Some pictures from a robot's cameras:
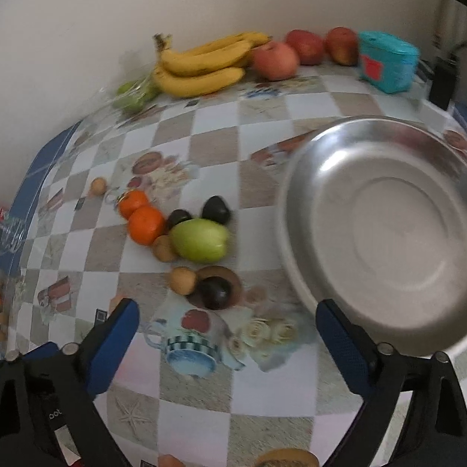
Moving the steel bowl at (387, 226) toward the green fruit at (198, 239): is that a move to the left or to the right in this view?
Left
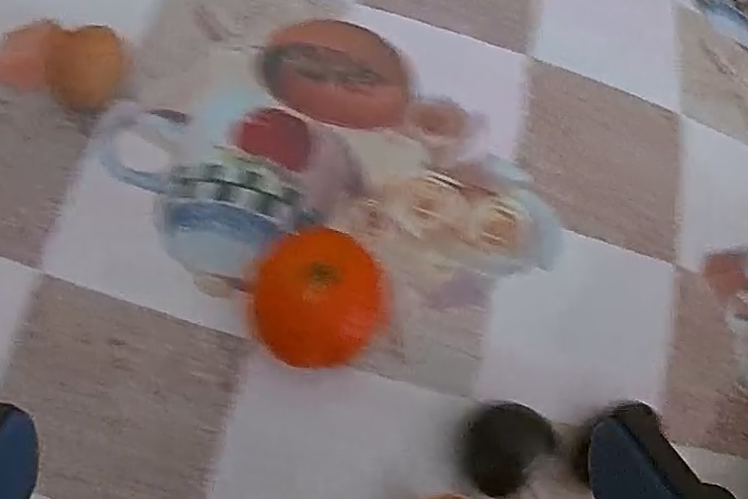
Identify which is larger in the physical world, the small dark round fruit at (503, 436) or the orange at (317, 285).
The orange
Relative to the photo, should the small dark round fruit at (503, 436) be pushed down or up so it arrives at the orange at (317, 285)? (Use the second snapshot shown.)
Up
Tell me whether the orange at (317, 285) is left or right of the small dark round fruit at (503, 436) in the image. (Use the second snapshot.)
Left
